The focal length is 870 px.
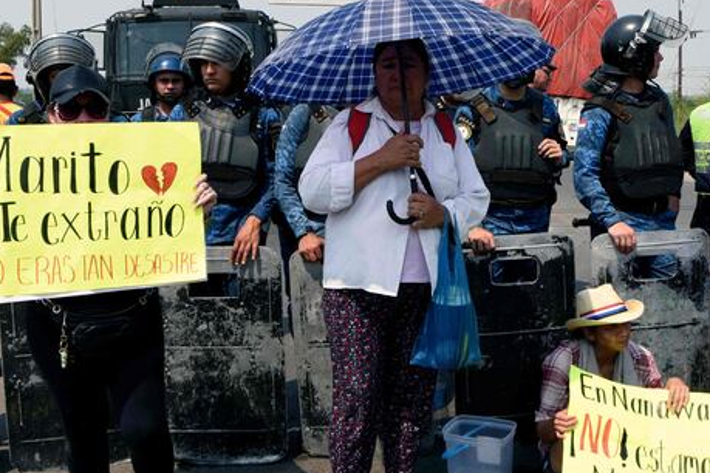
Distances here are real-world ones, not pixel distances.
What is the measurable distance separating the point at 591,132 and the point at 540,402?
4.85 feet

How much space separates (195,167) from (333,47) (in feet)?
2.72

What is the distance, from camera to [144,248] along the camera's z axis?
3.34m

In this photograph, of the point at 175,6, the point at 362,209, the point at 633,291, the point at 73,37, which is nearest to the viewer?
the point at 362,209

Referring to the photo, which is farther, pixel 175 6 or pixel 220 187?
pixel 175 6

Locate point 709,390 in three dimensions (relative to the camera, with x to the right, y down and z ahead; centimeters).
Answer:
(184, 81, 443)

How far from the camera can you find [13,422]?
14.0 ft

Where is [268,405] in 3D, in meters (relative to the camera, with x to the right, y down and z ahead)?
(-0.41, 0.81, 4.31)

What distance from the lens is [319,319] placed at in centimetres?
427

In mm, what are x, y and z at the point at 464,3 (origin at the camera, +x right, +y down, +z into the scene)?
(406, -865, 3172)

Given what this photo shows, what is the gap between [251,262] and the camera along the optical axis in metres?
4.18

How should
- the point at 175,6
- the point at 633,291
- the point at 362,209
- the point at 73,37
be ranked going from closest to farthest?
1. the point at 362,209
2. the point at 633,291
3. the point at 73,37
4. the point at 175,6

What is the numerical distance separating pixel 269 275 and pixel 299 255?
0.17m

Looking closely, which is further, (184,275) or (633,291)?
(633,291)

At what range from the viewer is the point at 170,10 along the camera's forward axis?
12.2m

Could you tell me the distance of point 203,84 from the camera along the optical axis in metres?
4.67

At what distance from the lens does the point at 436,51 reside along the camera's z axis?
3.54 meters

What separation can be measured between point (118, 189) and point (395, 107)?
1.08 metres

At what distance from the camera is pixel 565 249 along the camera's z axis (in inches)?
164

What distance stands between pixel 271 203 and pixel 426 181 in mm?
1334

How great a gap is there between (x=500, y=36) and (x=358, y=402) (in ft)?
5.02

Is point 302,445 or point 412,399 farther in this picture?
point 302,445

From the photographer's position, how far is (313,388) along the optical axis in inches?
171
